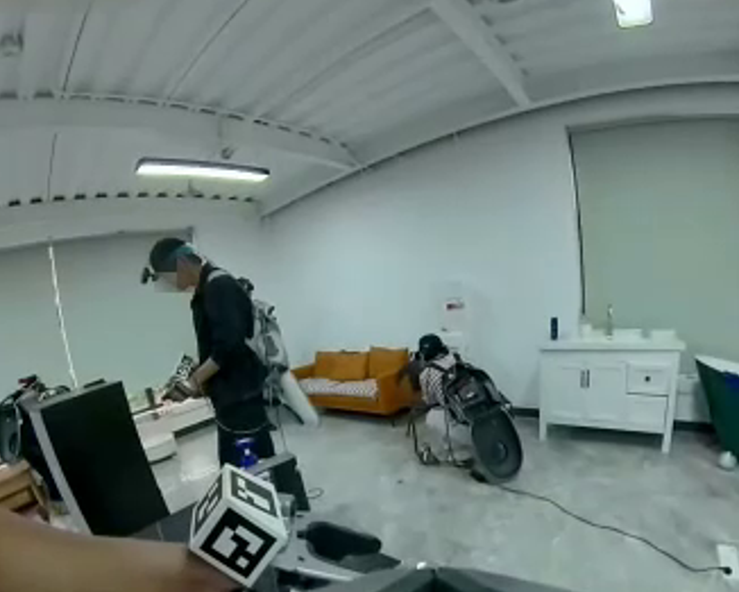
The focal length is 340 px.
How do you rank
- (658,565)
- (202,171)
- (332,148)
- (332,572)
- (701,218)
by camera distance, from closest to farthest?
(332,572) < (658,565) < (701,218) < (202,171) < (332,148)

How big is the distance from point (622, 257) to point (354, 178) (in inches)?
111.91

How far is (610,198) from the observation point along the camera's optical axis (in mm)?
2411

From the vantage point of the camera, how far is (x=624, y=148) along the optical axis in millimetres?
2338

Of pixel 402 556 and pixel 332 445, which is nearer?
pixel 402 556

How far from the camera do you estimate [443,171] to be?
10.834ft

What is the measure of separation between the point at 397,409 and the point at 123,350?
11.142 feet

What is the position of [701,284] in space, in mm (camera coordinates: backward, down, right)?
(-1934, -278, 2436)

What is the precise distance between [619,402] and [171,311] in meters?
4.962

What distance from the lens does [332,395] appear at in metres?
3.587

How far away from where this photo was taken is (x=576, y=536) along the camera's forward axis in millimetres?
1129

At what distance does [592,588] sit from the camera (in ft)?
2.644

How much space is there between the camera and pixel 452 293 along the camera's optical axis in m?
3.106

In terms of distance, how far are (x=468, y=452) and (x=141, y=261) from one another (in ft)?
14.322

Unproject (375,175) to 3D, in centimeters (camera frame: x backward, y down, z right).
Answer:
(-382.2, -129.0, 4.1)

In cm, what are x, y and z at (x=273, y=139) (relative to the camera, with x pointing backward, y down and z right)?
(-307.8, -137.3, -84.2)

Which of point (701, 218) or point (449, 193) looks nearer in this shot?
point (701, 218)

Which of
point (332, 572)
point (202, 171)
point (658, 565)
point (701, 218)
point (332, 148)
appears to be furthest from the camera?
point (332, 148)

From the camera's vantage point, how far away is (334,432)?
3201mm

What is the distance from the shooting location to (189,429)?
3.939 metres

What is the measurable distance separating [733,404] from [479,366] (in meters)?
2.085

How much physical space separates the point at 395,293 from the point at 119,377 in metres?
3.449

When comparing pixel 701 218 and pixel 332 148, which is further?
pixel 332 148
